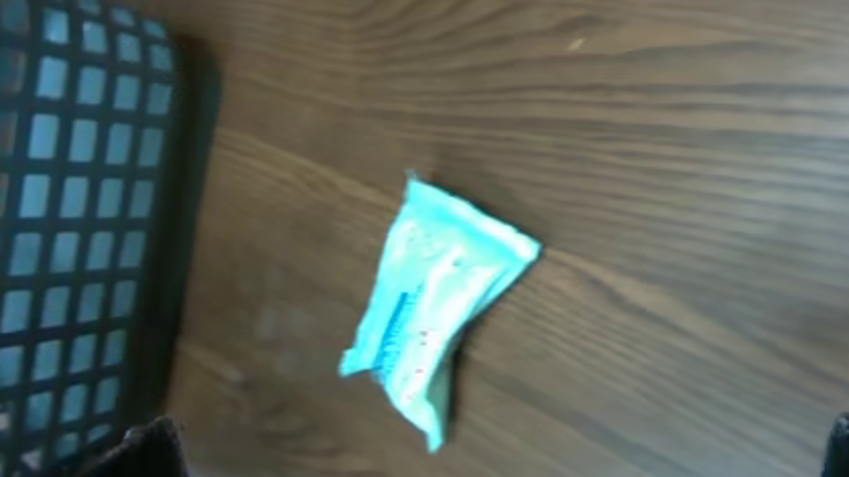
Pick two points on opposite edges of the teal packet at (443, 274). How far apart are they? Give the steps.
Real size ≈ 11.2 cm
Endpoints: (384, 391), (477, 210)
Apparent size = sqrt((477 - 384)^2 + (391 - 210)^2) = 203 px
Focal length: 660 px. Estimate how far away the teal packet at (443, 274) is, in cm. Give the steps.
Distance from the camera = focal length * real size / apparent size = 660 * 11.2 / 203 = 36.4 cm
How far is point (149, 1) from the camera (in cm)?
55.9
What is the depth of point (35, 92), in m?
0.381
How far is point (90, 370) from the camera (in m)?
0.453
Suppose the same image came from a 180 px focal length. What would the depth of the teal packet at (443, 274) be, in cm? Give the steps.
Distance from the camera = focal length * real size / apparent size = 180 * 11.2 / 203 = 9.9 cm
